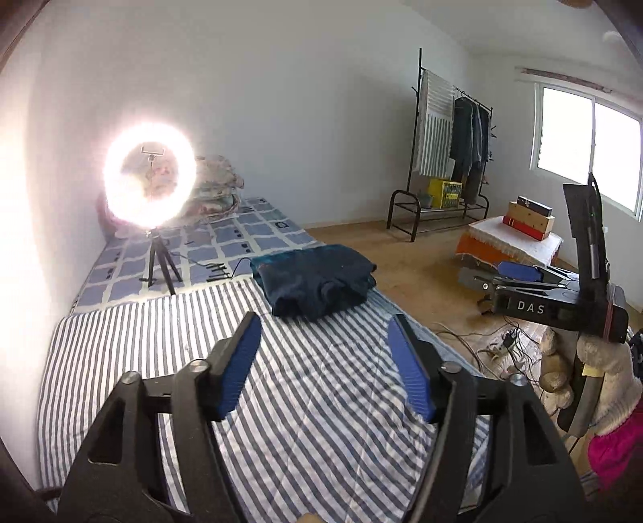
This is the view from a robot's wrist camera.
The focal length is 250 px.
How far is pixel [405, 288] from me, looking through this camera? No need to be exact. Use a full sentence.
From where the picture was taken, pixel [405, 288] is about 1369 millimeters away.

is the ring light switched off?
no, it's lit

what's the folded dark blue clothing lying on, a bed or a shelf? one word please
bed

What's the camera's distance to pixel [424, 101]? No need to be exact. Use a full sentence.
As far as I can tell, pixel [424, 101] is 1696 millimeters from the camera.

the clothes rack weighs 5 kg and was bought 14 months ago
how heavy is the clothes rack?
5 kg

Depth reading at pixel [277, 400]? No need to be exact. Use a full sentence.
The camera sees pixel [277, 400] at a depth of 384 millimeters.

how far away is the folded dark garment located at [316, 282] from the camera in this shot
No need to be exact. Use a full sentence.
The folded dark garment located at [316, 282] lies at roughly 629 millimeters from the camera.

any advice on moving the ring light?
hold it by its stand and keep the cable from snagging.

